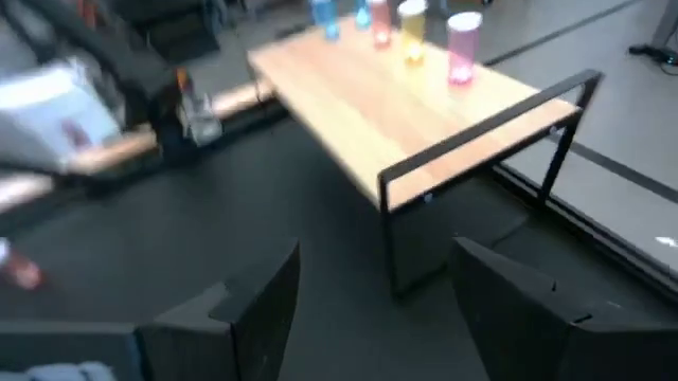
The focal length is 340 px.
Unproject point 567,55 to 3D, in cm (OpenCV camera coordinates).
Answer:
(152.9, -92.4, 227.9)

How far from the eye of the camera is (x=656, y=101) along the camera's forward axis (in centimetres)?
180.2

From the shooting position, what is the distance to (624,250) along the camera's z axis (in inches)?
13.04

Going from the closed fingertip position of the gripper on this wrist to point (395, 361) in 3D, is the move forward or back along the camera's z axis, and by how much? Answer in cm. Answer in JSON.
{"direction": "forward", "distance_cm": 20.0}

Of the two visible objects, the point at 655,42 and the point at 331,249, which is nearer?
the point at 331,249

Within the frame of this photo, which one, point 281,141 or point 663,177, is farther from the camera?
point 663,177

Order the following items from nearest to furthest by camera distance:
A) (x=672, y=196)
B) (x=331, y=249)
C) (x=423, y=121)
(x=423, y=121) < (x=331, y=249) < (x=672, y=196)

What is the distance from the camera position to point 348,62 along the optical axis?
43.6cm

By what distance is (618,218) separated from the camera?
1349 millimetres

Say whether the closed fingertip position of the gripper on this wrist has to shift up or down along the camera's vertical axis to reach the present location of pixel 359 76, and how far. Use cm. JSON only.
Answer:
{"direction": "up", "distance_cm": 15.6}

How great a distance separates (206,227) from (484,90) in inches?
15.41

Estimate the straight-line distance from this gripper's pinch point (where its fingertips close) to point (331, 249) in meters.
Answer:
0.309

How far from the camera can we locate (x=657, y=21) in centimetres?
236.2

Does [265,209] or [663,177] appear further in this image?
[663,177]

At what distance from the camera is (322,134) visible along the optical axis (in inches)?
13.10

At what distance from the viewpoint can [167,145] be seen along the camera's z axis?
58.5 centimetres

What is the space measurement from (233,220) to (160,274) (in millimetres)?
113

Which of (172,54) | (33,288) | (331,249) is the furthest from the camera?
(172,54)

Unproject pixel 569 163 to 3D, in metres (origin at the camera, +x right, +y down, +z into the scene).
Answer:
(1.091, -0.138, 1.614)

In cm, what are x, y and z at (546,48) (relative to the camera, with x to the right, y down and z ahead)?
(146.7, -103.1, 241.4)

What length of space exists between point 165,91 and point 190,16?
361.4 cm

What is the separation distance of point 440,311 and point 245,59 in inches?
129.56

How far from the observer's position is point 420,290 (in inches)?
13.92

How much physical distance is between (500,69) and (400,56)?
2.249 metres

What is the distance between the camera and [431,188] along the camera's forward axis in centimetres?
25.4

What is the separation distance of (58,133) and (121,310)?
2.112 metres

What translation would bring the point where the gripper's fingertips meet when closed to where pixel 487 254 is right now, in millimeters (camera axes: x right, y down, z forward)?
(28, -2, -21)
